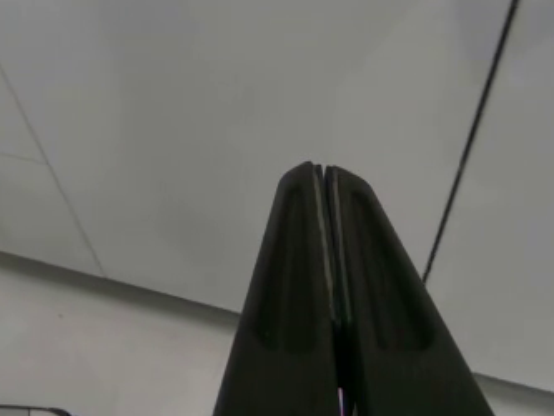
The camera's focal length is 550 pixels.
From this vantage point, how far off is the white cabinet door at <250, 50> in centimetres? 39.3
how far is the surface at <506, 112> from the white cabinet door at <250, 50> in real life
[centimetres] 18.6
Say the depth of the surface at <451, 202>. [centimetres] 45.8
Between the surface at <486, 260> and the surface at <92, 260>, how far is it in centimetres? 48.1
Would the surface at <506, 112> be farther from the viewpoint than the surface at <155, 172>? No
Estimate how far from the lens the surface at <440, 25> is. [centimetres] 34.1
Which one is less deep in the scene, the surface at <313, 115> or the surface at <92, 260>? surface at <313, 115>
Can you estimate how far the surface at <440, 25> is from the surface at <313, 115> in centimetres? 12.0
